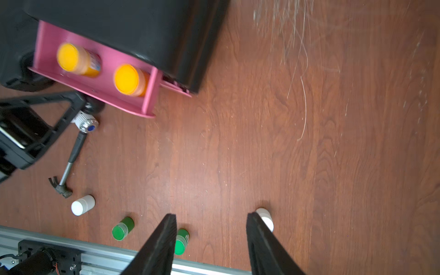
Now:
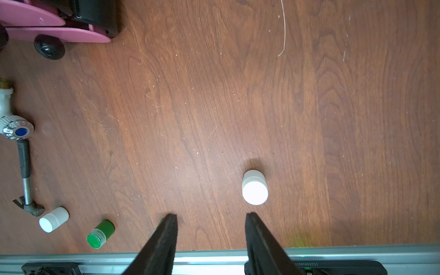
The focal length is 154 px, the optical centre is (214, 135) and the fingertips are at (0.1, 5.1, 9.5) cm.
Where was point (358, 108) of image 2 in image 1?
[338, 187]
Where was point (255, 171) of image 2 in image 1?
[264, 210]
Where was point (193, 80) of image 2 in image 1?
[238, 135]
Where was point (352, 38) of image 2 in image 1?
[341, 145]
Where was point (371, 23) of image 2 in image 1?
[352, 141]
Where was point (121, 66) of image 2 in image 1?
[189, 109]
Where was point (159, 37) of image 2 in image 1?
[223, 102]
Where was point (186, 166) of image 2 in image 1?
[214, 191]
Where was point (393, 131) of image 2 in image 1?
[356, 208]
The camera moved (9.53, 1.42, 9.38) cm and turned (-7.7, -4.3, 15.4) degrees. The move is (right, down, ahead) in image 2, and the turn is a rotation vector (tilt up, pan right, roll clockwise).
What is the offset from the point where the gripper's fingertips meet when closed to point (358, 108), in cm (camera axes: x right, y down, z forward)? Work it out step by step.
In image 1: (338, 187)
Lens distortion: small, but non-square pixels can throw off triangulation
Estimated depth ≈ 18.2 cm
Right of the camera ≈ 17.1 cm
Down from the camera ≈ -2.9 cm
From the fingertips = (right, down, depth) - fingertips = (17.1, -2.9, 18.2) - (0.1, 5.1, 9.5) = (17.0, -8.0, 8.7) cm
Would closing now pinch that exact spot? no
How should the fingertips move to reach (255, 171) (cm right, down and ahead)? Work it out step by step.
In image 1: (264, 210)
Lens distortion: small
With the camera's turn undone = (264, 210) rotated by (7.7, 4.3, -15.4) degrees = (290, 171)
Parallax in x = 290 - 255 = 35 px
Pixels from centre = 290 - 214 = 76 px
Depth = (focal length * move right - pixels from centre * move ahead) / parallax = (154 * 9.53 - 76 * 9.38) / 35 = (1467.62 - 712.88) / 35 = 754.74 / 35 = 21.6 cm
Right of the camera ≈ 5.8 cm
Down from the camera ≈ 4.8 cm
From the fingertips = (right, down, depth) - fingertips = (5.8, 4.8, 21.6) - (0.1, 5.1, 9.5) = (5.7, -0.3, 12.1) cm
Would closing now pinch that exact spot? no
